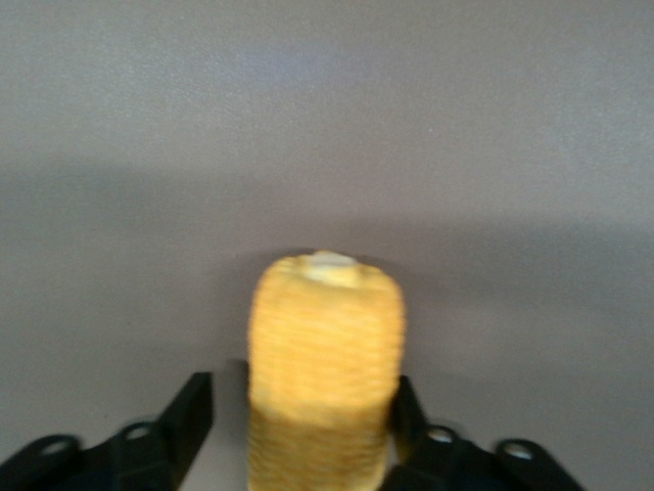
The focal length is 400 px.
[request] Give me the depth of the surface at x=89, y=204.
[1] 10.3 cm
[2] 23.4 cm
[3] 15.6 cm
[4] 6.9 cm
[reply] [3] 15.6 cm
[request] Quick one: how much further out is the surface at x=54, y=232 than the corn cob at x=325, y=339?
[1] 4.4 cm
[2] 7.0 cm
[3] 2.8 cm
[4] 11.0 cm
[reply] [1] 4.4 cm
[request] Out of the surface at x=213, y=378 and the surface at x=601, y=122, which is closer in?
[1] the surface at x=213, y=378
[2] the surface at x=601, y=122
[reply] [2] the surface at x=601, y=122
[request] the depth at the surface at x=572, y=239?
[1] 6.9 cm
[2] 31.3 cm
[3] 14.6 cm
[reply] [3] 14.6 cm
[request] So how far away from us is the surface at x=513, y=340 in this picture?
[1] 5.2 cm
[2] 15.6 cm
[3] 9.0 cm
[reply] [2] 15.6 cm
